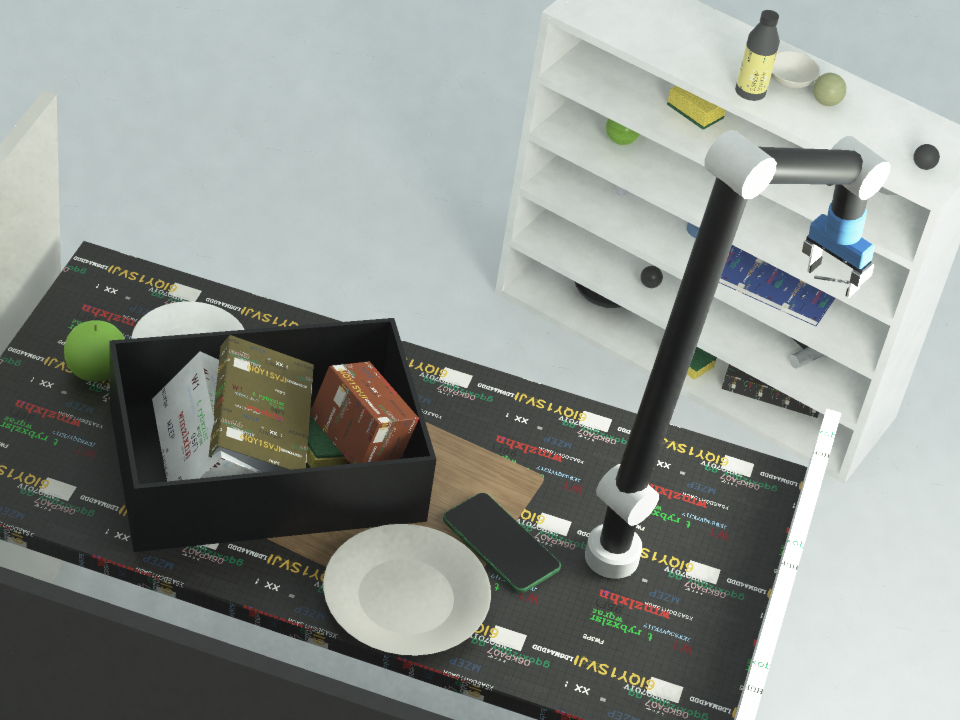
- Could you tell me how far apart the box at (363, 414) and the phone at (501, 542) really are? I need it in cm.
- 25 cm
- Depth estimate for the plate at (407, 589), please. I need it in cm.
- 271 cm
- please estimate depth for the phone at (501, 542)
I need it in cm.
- 278 cm
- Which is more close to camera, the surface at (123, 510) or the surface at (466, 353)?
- the surface at (123, 510)
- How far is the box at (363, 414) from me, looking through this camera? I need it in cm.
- 272 cm
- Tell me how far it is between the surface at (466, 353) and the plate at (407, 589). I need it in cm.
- 142 cm
